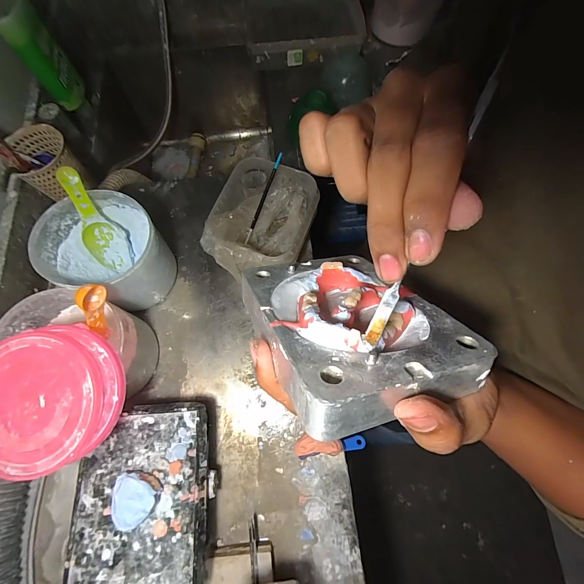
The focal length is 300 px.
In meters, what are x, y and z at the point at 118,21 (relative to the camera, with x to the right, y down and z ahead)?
(-0.427, -0.666, 0.699)

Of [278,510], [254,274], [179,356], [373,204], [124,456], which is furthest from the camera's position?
[179,356]

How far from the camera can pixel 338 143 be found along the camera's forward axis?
0.135 m

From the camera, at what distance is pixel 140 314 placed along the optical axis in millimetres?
536

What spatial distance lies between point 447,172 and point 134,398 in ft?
1.771

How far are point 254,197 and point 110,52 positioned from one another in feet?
1.922

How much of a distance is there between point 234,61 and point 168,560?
1.002m

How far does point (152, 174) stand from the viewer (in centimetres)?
95.0

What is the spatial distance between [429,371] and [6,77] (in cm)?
81.1

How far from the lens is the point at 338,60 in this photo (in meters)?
0.665

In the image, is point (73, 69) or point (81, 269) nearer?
point (81, 269)

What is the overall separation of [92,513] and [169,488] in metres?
0.094

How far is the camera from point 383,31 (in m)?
0.690

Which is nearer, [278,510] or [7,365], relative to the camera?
[7,365]

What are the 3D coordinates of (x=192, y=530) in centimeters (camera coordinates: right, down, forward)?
(-12.2, 28.9, 38.3)

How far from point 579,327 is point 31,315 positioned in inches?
23.24

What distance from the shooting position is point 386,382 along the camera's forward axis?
0.144m

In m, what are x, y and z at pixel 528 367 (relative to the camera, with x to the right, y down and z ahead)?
(0.210, 0.066, 0.284)

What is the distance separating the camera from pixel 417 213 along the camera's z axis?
0.411 ft

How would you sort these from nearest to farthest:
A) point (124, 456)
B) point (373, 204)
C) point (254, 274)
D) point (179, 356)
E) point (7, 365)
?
point (373, 204) → point (254, 274) → point (7, 365) → point (124, 456) → point (179, 356)

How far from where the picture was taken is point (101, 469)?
39.6 cm

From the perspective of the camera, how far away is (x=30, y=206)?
0.511 meters

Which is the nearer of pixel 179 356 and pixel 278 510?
pixel 278 510
